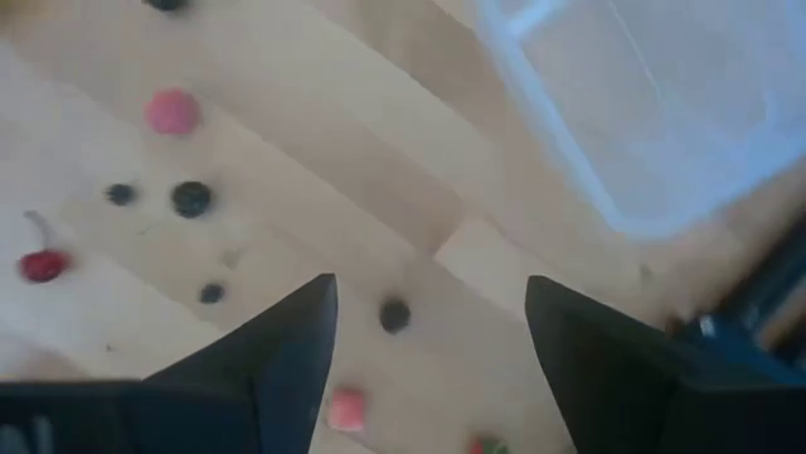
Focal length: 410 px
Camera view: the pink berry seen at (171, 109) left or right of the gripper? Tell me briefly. The pink berry seen at (171, 109)? left.
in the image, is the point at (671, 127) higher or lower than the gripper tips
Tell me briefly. The point at (671, 127) is higher in the image.
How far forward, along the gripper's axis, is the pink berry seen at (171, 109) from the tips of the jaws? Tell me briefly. 184mm forward.
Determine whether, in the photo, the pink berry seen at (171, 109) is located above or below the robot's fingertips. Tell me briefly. In the photo, the pink berry seen at (171, 109) is above the robot's fingertips.
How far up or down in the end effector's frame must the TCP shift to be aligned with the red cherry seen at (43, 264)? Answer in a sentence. It's 70mm down.
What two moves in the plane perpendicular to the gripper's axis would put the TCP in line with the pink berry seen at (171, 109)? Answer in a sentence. It's 165mm left and 34mm up.
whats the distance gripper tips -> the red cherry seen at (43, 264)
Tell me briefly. Approximately 320mm.
